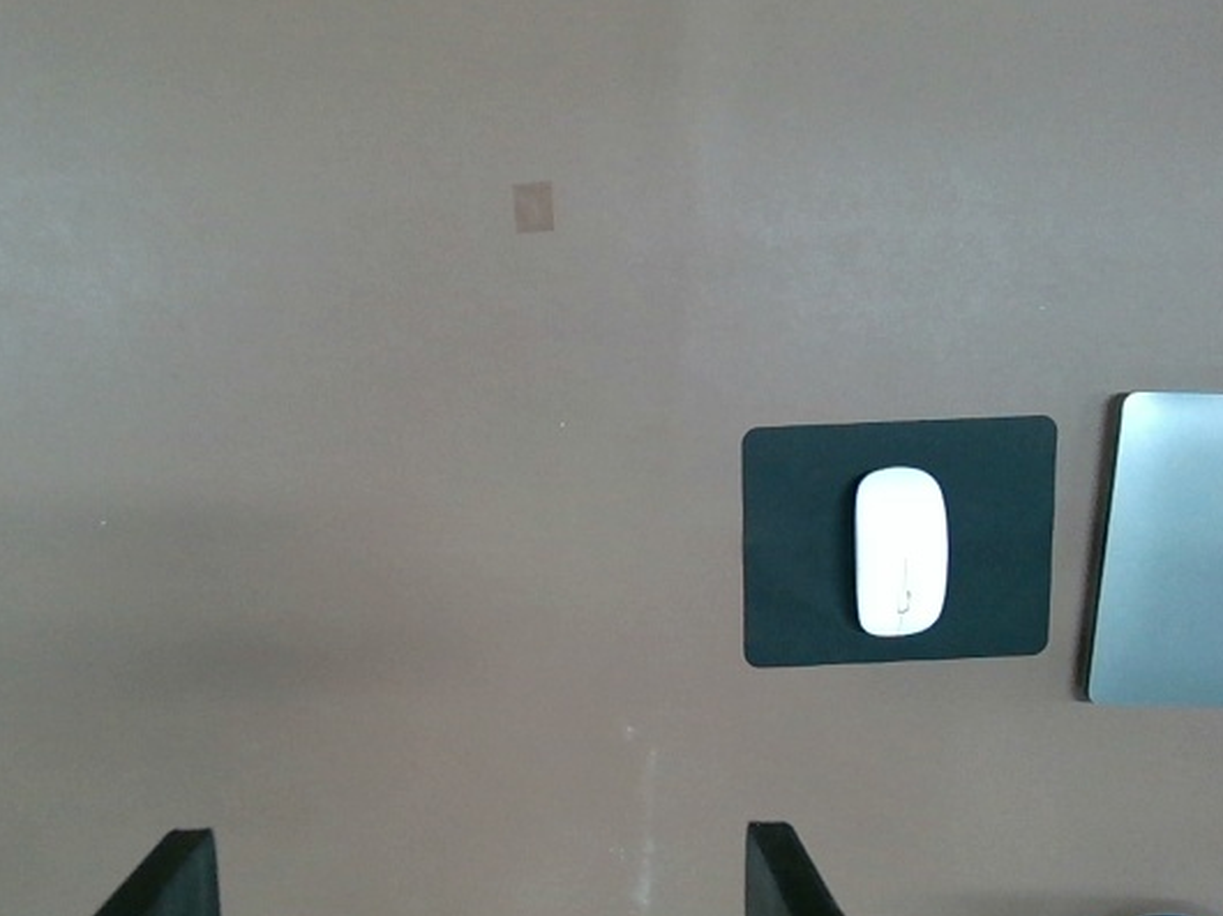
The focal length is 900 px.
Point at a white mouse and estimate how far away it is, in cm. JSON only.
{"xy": [901, 541], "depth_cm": 57.3}
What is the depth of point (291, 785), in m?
0.616
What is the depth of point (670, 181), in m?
0.552
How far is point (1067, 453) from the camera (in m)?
0.580
